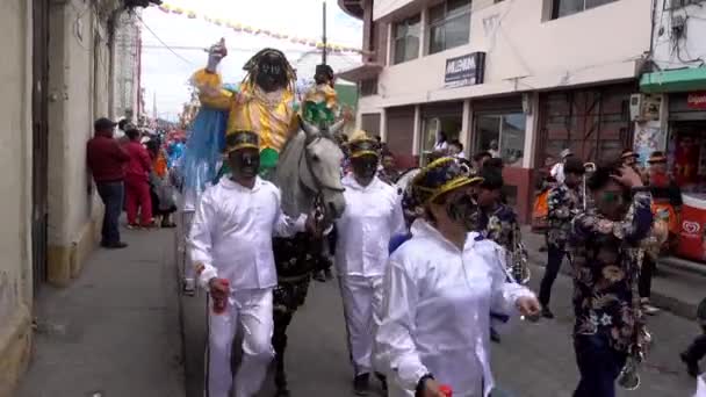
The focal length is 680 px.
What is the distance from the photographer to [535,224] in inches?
483

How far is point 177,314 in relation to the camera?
6363 mm

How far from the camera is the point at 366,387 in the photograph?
5.03m

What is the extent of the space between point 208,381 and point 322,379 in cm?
122

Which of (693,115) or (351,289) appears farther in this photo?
(693,115)

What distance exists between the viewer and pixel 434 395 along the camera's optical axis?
2291 millimetres

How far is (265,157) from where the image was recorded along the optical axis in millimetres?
5141

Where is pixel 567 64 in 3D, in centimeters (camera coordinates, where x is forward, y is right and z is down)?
(1367, 432, -271)

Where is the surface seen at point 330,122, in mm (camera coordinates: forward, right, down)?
(5180, -173, -582)

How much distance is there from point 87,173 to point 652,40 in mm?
9070

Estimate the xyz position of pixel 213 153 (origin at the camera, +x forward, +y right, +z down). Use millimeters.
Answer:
(6020, -1244, -397)

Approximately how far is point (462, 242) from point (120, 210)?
7757 millimetres

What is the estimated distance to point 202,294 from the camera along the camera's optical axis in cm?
786

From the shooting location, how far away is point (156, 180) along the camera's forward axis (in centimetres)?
1281

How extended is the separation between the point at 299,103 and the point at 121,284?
3.13m

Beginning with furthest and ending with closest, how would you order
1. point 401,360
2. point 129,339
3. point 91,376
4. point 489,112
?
point 489,112 > point 129,339 > point 91,376 > point 401,360

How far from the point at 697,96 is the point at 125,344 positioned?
349 inches

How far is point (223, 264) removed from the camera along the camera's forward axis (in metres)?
4.23

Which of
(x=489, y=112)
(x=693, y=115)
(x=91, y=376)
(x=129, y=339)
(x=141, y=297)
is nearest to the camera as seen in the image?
(x=91, y=376)

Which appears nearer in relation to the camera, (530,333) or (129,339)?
(129,339)

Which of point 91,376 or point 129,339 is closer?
point 91,376

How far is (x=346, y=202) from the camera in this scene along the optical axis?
5012 millimetres

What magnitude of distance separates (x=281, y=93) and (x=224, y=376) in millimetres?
2347
